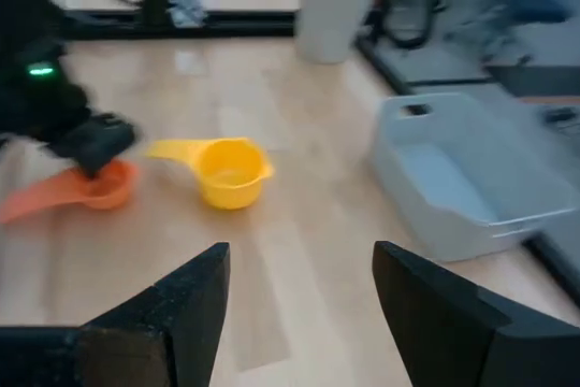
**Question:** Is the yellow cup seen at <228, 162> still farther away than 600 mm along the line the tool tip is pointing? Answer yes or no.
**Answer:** no

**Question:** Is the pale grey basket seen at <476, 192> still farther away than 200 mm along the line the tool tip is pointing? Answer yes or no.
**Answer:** yes

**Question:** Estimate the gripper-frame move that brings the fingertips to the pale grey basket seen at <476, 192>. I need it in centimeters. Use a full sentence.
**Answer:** Measured from the fingertips in the tool frame, the pale grey basket seen at <476, 192> lies 25.7 cm right, 9.6 cm down and 32.5 cm forward.

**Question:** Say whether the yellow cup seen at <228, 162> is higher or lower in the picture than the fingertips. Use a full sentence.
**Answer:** In the picture, the yellow cup seen at <228, 162> appears higher than the fingertips.

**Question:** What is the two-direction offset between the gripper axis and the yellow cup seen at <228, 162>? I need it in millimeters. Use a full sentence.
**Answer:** The in-plane displacement from the gripper axis to the yellow cup seen at <228, 162> amounts to 57 mm left and 49 mm down.

